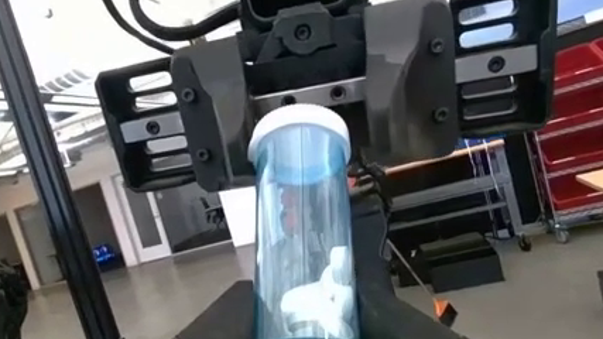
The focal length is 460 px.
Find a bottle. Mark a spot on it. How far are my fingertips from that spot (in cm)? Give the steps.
Where the fingertips would meet: pixel (299, 296), depth ~ 10.9 cm
Bottle: pixel (307, 326), depth ~ 8.9 cm
Ahead = object depth - fingertip depth = 8.9 - 10.9 = -2.0 cm
Right of the fingertips ~ 0.0 cm
Down from the fingertips ~ 0.3 cm
Total distance = sqrt(ahead**2 + right**2 + down**2) = sqrt((-2.0)**2 + 0.0**2 + 0.3**2) = 2.0 cm
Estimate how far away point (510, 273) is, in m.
3.457
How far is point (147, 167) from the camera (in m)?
0.215
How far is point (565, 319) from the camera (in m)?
2.565
